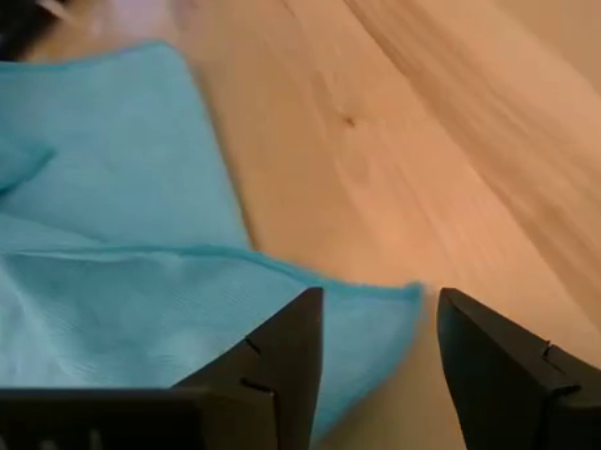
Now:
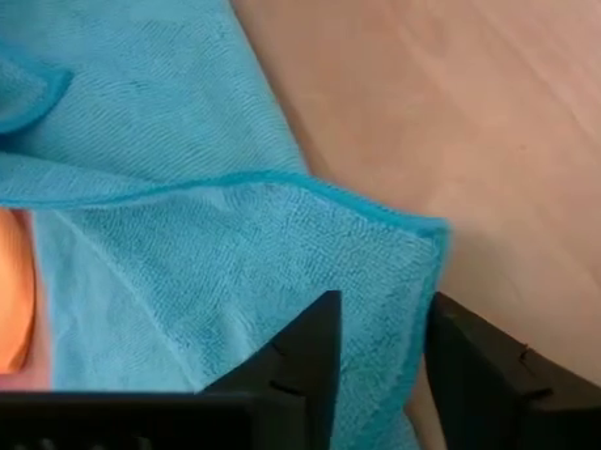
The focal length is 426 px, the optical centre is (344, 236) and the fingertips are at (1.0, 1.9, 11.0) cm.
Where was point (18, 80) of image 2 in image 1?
[2, 152]
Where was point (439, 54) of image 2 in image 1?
[361, 185]
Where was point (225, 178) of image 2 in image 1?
[185, 249]
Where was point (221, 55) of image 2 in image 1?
[194, 154]
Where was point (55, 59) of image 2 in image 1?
[42, 139]
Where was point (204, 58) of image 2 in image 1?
[179, 155]
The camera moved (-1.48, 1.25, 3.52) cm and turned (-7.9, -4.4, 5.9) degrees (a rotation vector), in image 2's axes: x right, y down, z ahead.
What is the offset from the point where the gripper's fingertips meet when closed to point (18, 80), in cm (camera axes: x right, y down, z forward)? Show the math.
Same point in image 1: (2, 152)
Lens distortion: small
Corrected for the turn = (2, 152) rotated by (7.9, 4.4, -5.9) degrees = (34, 129)
Shift in y = 129 - 80 = 49 px
Pixels from centre = 129 - 236 = -107 px
Depth = (focal length * move down - pixels from centre * move ahead) / shift = (426 * 1.25 - (-107) * 3.52) / 49 = (532.5 - (-376.64)) / 49 = 909.14 / 49 = 18.6 cm
Right of the camera ~ -14.4 cm
Down from the camera ~ -7.0 cm
Offset = (right, down, depth) - fingertips = (-14.4, -7.0, 18.6) - (1.0, 1.9, 11.0) = (-15.4, -8.9, 7.6) cm
Between the fingers? no
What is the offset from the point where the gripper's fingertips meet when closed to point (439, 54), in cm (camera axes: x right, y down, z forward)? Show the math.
Same point in image 1: (361, 185)
Lens distortion: small
Corrected for the turn = (361, 185) rotated by (7.9, 4.4, -5.9) degrees = (386, 120)
Shift in y = 120 - 54 = 66 px
Pixels from centre = 120 - 236 = -116 px
Depth = (focal length * move down - pixels from centre * move ahead) / shift = (426 * 1.25 - (-116) * 3.52) / 66 = (532.5 - (-408.32)) / 66 = 940.82 / 66 = 14.3 cm
Right of the camera = (x - centre x) * depth / focal length = (439 - 344) * 14.3 / 426 = 3.2 cm
Down from the camera = (y - centre y) * depth / focal length = (54 - 236) * 14.3 / 426 = -6.1 cm
Offset = (right, down, depth) - fingertips = (3.2, -6.1, 14.3) - (1.0, 1.9, 11.0) = (2.2, -8.0, 3.3) cm
Between the fingers? no
